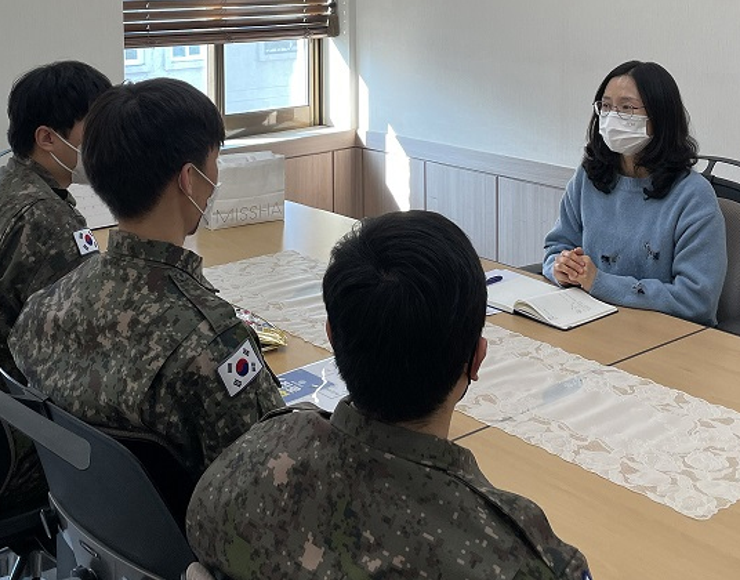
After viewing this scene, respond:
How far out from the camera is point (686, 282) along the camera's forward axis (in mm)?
2897

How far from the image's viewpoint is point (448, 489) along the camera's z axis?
46.2 inches

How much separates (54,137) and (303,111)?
114 inches

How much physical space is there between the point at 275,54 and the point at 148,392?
372cm

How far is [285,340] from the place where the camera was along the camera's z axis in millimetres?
2661

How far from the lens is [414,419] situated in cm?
122

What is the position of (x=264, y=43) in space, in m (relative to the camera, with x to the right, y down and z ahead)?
(-0.46, -1.08, 5.16)

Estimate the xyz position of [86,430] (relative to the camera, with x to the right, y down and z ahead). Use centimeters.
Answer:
(-37, 18, 151)

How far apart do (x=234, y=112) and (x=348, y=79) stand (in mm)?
602

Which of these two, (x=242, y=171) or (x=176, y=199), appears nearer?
(x=176, y=199)

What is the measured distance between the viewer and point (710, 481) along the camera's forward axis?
76.9 inches

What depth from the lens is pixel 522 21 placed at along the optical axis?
4560mm

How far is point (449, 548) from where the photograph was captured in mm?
1133

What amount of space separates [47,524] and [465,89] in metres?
3.22

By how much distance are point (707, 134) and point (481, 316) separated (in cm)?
299

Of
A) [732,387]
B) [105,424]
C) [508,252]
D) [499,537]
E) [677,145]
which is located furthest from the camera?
[508,252]

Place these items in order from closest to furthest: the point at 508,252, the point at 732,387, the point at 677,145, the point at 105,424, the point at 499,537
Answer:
the point at 499,537, the point at 105,424, the point at 732,387, the point at 677,145, the point at 508,252

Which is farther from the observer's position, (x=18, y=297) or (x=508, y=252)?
(x=508, y=252)

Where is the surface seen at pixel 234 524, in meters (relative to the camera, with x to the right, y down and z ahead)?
(-0.14, 0.25, 1.24)

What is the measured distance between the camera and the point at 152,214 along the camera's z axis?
6.11 ft

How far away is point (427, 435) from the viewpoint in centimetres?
120

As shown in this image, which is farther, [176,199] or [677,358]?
[677,358]

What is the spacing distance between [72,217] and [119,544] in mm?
1036
